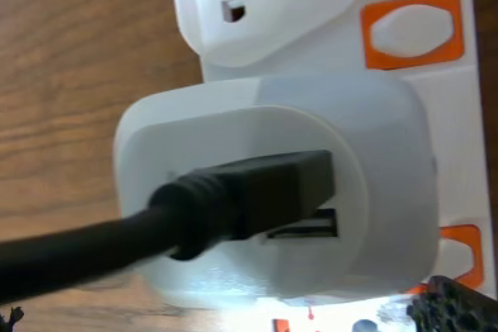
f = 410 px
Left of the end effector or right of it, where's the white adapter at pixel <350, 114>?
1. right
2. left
1. right
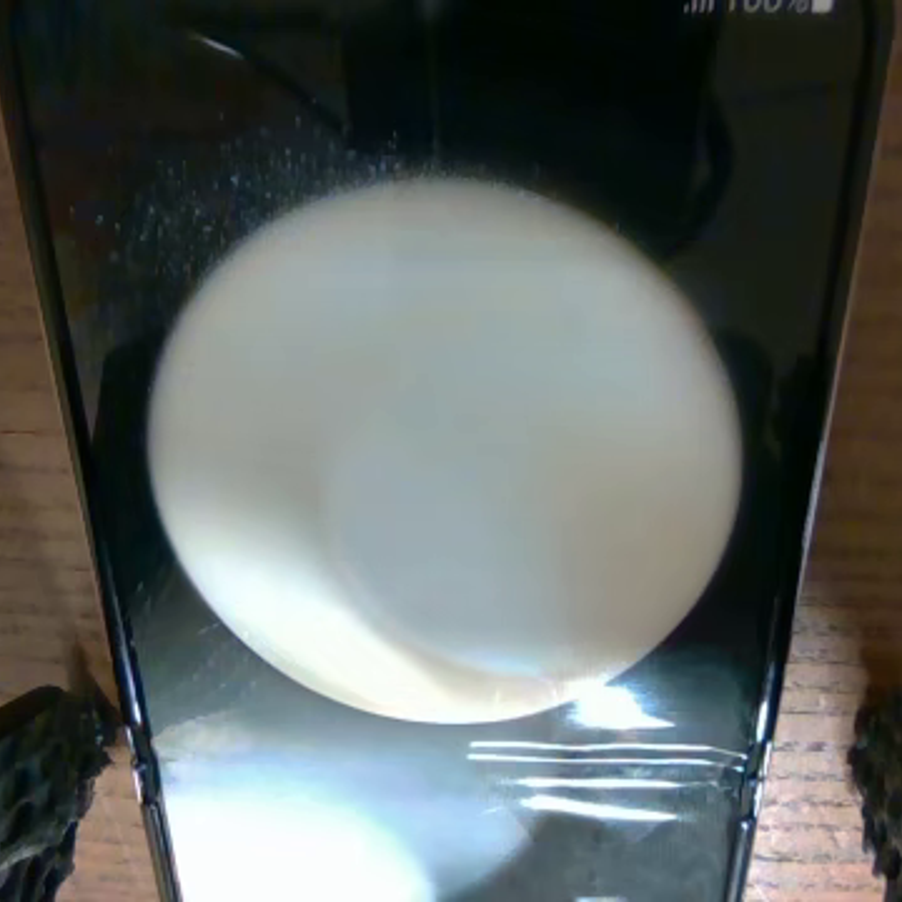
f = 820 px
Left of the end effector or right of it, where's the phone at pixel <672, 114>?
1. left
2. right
2. right
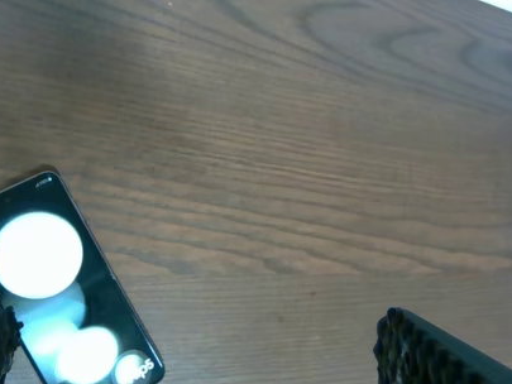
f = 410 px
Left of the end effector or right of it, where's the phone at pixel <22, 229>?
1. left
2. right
1. left
